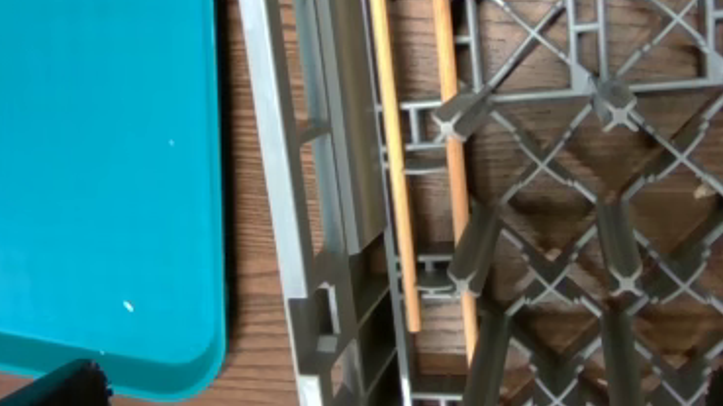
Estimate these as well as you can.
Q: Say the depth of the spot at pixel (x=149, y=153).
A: 13.6 inches
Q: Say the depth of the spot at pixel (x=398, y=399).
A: 12.4 inches
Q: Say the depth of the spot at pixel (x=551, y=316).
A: 11.7 inches
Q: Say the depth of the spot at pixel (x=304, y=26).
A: 9.3 inches
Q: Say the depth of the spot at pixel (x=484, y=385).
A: 9.6 inches
